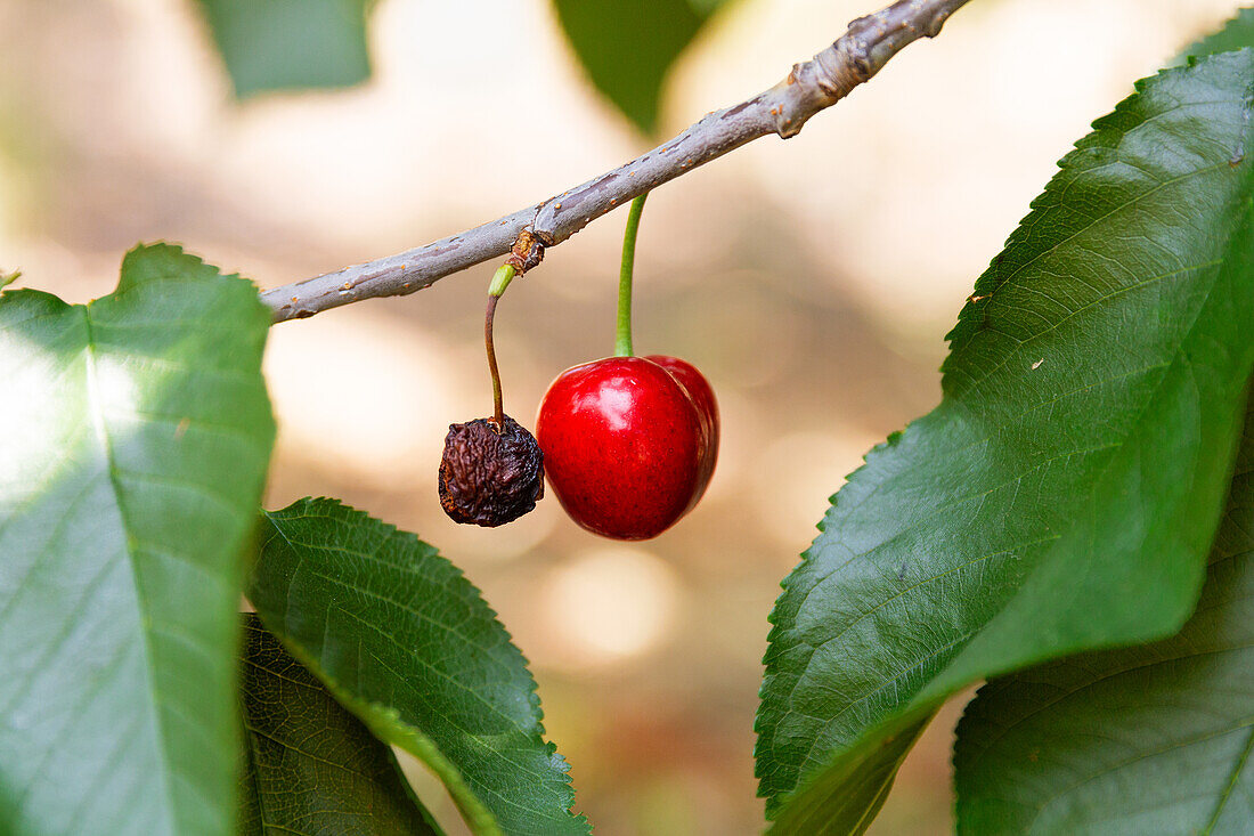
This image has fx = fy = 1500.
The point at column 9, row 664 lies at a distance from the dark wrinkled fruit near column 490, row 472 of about 0.070 metres.
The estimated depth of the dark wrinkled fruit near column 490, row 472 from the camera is 0.197 metres.
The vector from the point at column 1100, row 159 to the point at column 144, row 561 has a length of 0.111 metres.
